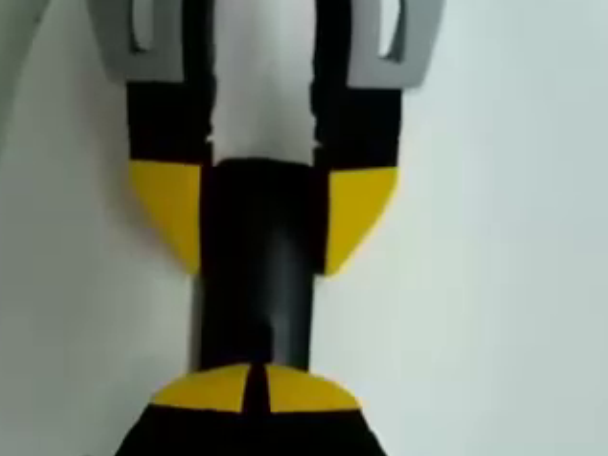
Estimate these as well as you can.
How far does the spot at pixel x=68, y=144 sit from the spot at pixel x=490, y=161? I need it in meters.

0.187

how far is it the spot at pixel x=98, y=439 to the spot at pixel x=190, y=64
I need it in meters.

0.147

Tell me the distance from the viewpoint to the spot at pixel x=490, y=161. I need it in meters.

0.175

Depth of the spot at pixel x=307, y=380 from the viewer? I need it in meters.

0.101

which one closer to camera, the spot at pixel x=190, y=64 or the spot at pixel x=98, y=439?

spot at pixel x=190, y=64

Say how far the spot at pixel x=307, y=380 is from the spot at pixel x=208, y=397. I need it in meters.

0.026

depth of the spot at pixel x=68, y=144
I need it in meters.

0.145

